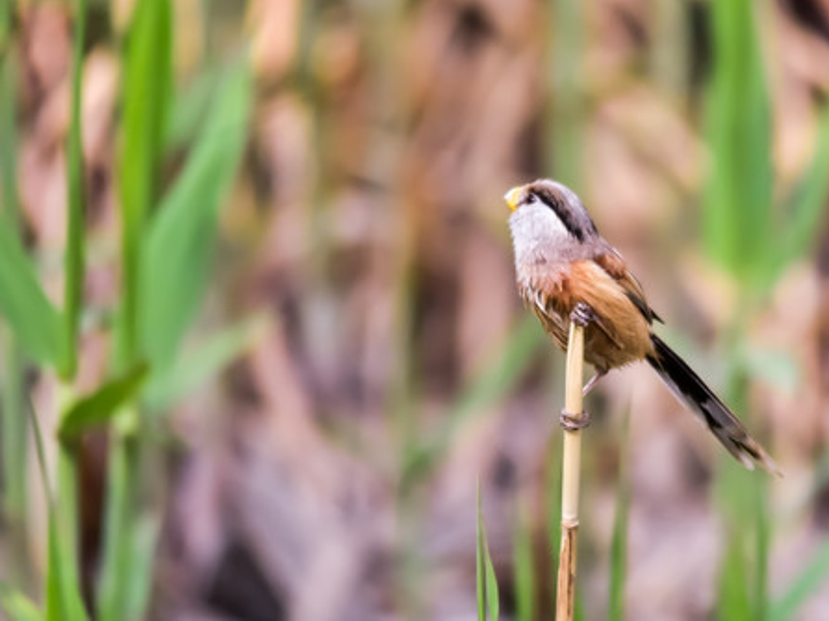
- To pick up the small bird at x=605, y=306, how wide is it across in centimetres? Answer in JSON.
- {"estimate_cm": 4.0}
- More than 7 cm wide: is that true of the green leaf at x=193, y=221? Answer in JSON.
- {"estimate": false}
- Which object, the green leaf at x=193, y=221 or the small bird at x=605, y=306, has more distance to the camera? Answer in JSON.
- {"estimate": "green leaf"}
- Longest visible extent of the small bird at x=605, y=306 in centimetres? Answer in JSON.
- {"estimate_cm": 15.6}
